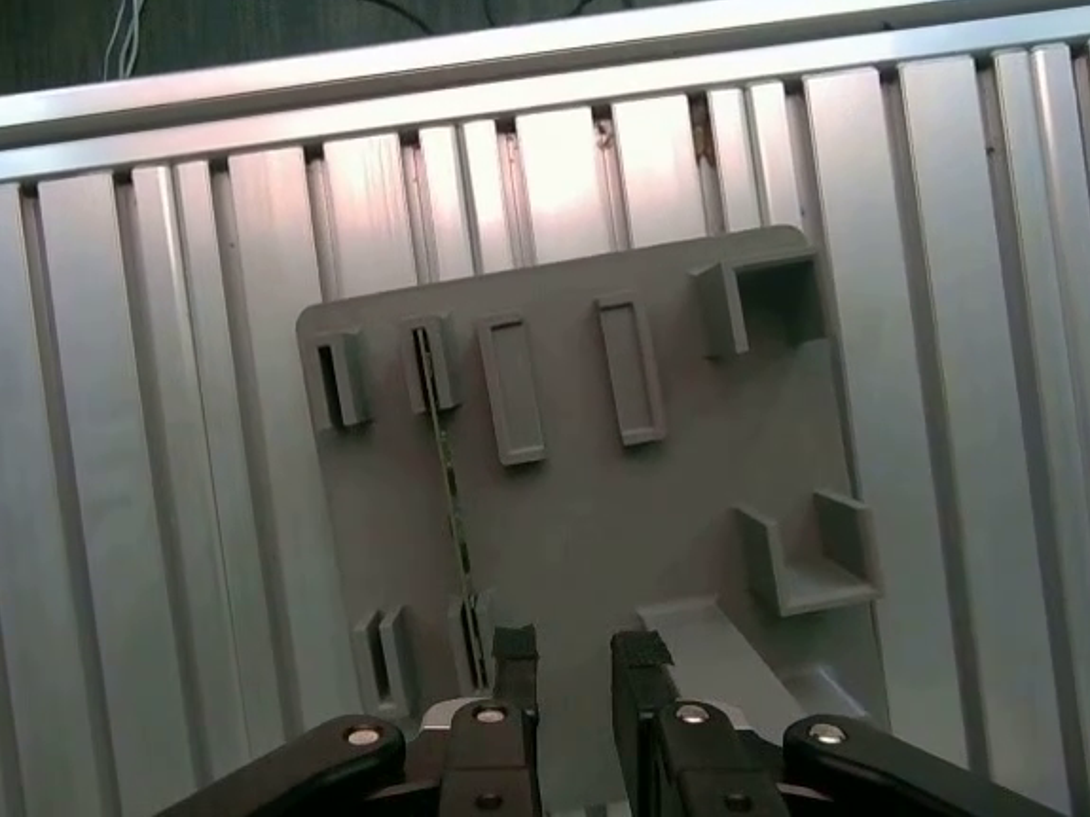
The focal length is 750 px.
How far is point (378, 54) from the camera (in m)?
0.31
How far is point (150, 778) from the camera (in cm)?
30.6
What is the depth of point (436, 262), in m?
0.31
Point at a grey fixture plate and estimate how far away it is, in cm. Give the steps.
Position in the image: (664, 429)
Opposite edges: (342, 573), (848, 485)
Size in pixels = √((848 - 342)² + (573 - 485)²) = 514 px
Real size ≈ 20.5 cm
Distance from the camera = focal length · real size / size in pixels = 750 · 20.5 / 514 = 29.9 cm
